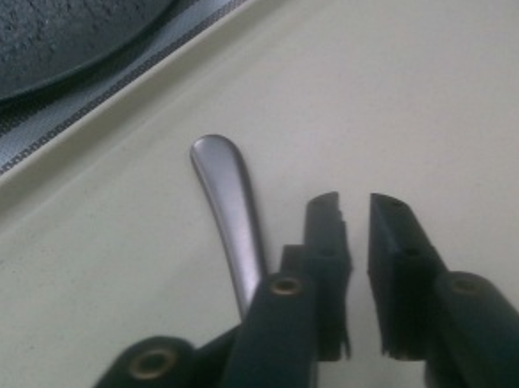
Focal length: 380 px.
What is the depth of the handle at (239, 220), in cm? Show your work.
Real size ≈ 1.4 cm
Endpoints: (218, 228), (255, 216)
Size in the image = √((255 - 218)² + (228 - 216)²) = 39 px
Depth = focal length × real size / size in the image = 380 × 1.4 / 39 = 13.6 cm
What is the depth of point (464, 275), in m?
0.073
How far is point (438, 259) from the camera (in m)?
0.077
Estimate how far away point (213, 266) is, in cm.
13.2
